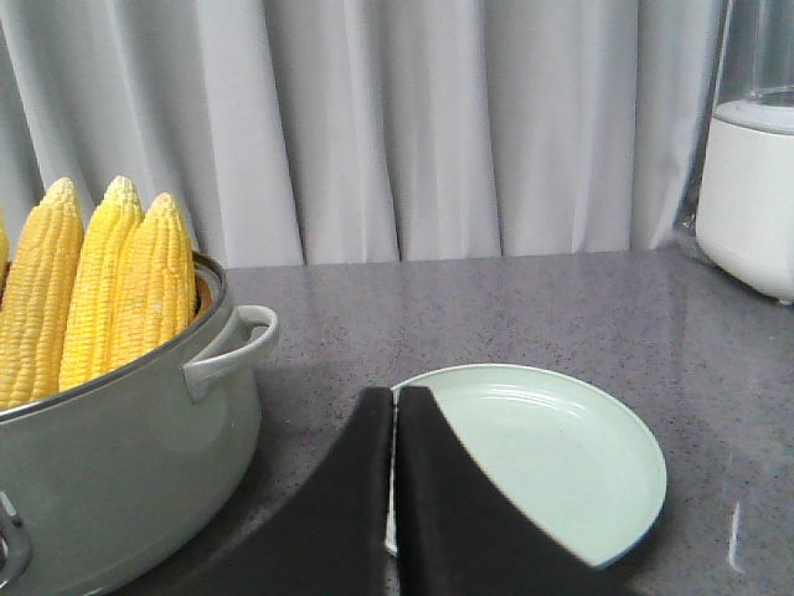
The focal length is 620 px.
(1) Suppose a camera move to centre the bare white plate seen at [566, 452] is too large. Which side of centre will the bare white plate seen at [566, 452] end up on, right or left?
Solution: Left.
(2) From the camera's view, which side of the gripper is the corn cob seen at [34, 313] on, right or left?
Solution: Left.
